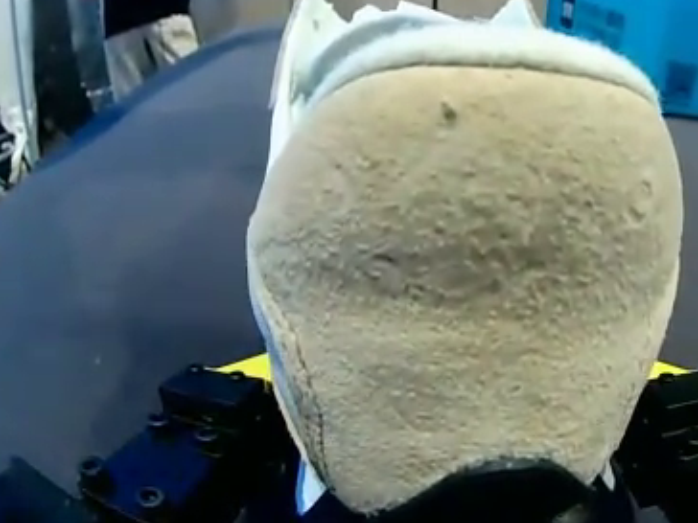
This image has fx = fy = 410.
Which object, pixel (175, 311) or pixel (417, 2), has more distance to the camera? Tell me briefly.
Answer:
The farther one is pixel (417, 2).
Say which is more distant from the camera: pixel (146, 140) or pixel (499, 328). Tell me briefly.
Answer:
My answer is pixel (146, 140).
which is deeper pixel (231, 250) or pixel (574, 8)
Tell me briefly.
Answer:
pixel (574, 8)
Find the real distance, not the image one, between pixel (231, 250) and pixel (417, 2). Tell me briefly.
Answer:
Around 161.4 centimetres, point to point.
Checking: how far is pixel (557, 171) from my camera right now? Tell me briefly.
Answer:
Around 4.4 centimetres.
